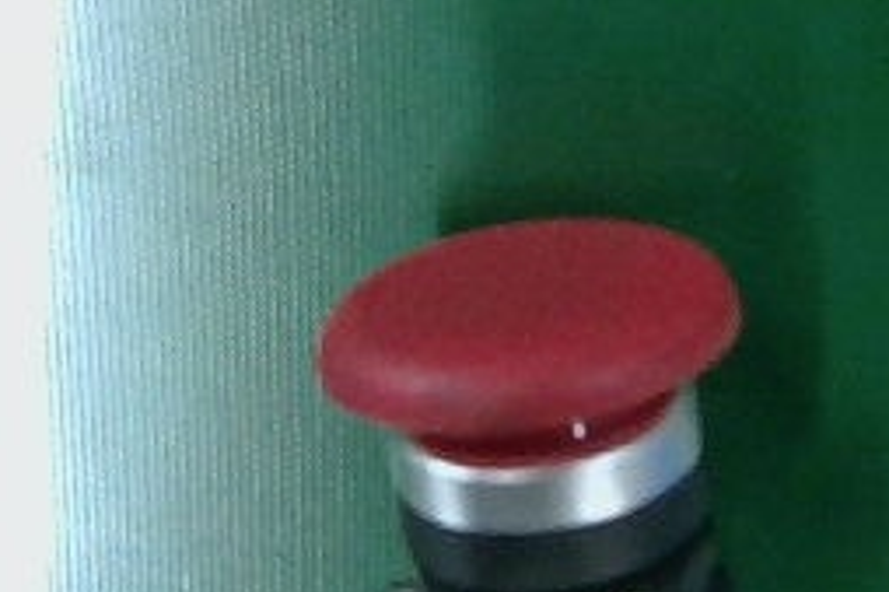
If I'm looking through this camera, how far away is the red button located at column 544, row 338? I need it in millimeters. Roughly 144 millimeters.
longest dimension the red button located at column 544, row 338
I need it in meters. Roughly 0.038 meters.
